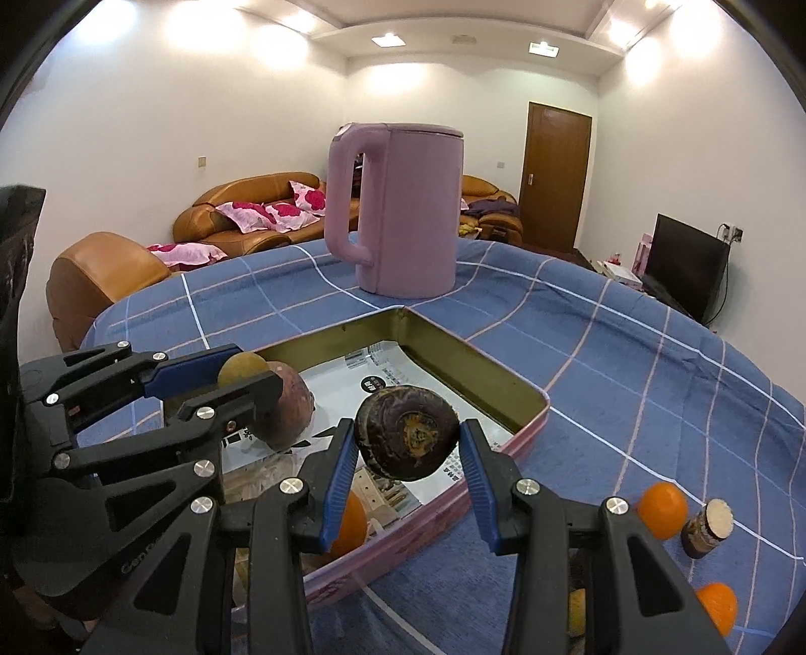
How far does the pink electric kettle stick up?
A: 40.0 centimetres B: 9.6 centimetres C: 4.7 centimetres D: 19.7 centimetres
D
